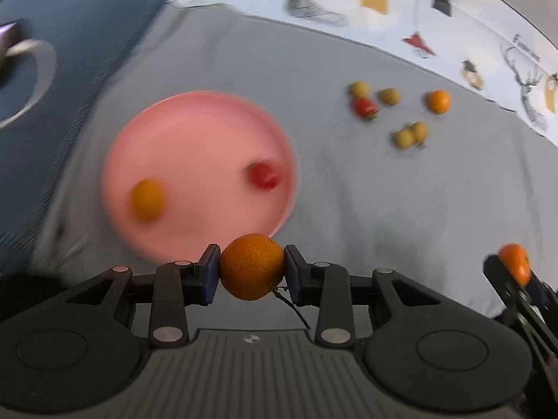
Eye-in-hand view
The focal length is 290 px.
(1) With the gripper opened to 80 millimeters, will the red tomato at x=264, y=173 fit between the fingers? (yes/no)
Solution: yes
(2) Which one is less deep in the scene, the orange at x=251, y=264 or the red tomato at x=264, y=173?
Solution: I'd say the orange.
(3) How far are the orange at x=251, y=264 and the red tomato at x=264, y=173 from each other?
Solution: 171 millimeters or so.
